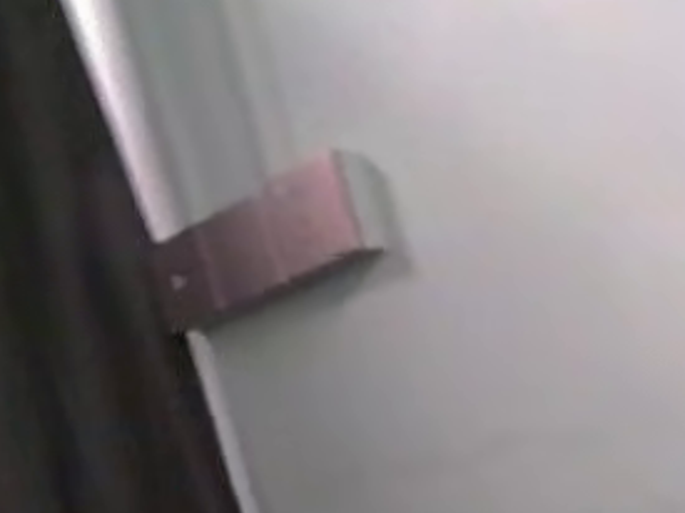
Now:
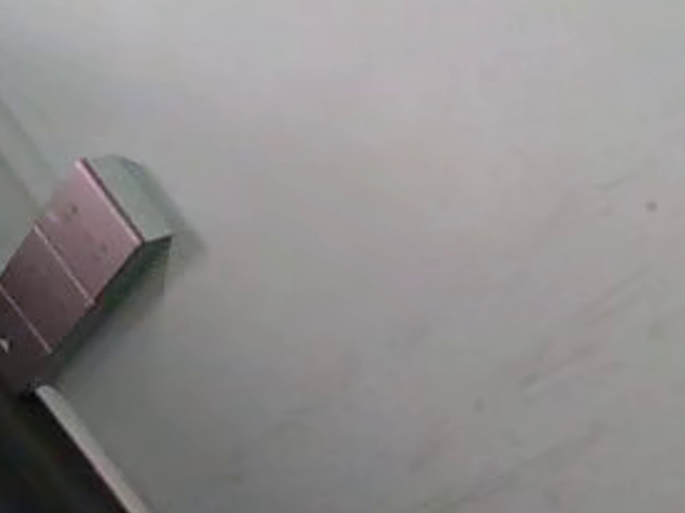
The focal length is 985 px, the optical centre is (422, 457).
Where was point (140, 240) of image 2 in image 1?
[358, 245]
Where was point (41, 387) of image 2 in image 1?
[193, 331]
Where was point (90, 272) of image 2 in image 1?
[294, 253]
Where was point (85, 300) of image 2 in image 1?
[278, 275]
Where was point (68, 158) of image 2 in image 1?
[318, 142]
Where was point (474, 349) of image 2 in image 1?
[640, 474]
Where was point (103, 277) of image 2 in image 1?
[304, 262]
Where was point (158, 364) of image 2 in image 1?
[318, 358]
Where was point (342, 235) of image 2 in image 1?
[555, 318]
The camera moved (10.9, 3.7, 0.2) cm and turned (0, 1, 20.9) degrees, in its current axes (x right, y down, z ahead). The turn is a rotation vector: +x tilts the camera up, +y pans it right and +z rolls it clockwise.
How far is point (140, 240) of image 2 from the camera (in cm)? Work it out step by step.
In image 1: (358, 245)
Lens distortion: small
With the camera's turn undone = (358, 245) rotated by (0, -1, -20.9) degrees = (269, 285)
Shift in x = 269 - 140 = 129 px
Pixels from centre = 269 - 422 = -153 px
Depth = (focal length * move right - pixels from centre * move ahead) / shift = (985 * 10.9 - (-153) * 0.2) / 129 = (10736.5 - (-30.6)) / 129 = 10767.1 / 129 = 83.5 cm
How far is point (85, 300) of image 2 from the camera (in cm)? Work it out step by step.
In image 1: (278, 275)
Lens distortion: small
With the camera's turn undone = (278, 275) rotated by (0, -1, -20.9) degrees = (205, 341)
Shift in x = 205 - 85 = 120 px
Pixels from centre = 205 - 422 = -217 px
Depth = (focal length * move right - pixels from centre * move ahead) / shift = (985 * 10.9 - (-217) * 0.2) / 120 = (10736.5 - (-43.4)) / 120 = 10779.9 / 120 = 89.8 cm
